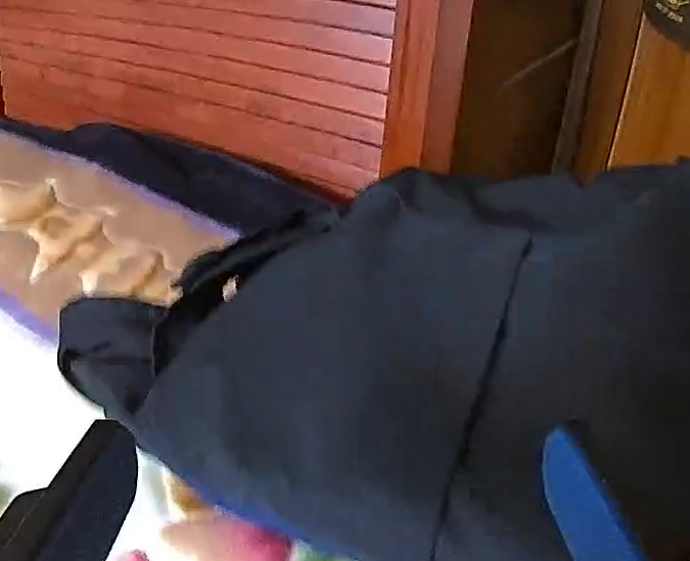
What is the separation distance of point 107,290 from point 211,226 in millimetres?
95

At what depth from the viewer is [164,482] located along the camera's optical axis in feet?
1.01

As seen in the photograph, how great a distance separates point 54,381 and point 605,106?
85.8cm

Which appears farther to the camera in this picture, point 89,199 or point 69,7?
point 69,7

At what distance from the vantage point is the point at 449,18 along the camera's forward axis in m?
0.44

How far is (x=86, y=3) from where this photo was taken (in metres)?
0.62

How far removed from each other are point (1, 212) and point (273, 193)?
22.1 cm

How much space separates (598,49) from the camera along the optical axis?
850 mm

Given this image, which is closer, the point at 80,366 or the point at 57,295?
the point at 80,366

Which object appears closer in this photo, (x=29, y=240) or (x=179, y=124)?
(x=29, y=240)

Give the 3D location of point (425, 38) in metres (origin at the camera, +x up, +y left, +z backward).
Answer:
(0.184, -0.062, -0.454)

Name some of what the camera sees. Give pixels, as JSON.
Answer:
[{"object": "dark navy garment", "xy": [519, 361]}]

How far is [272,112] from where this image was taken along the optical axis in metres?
0.57

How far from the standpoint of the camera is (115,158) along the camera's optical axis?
51.9cm

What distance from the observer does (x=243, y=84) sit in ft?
1.88

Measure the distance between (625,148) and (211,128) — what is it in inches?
25.53

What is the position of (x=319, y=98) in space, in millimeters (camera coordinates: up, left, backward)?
(159, 22, -539)

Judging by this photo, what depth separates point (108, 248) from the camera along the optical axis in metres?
0.43
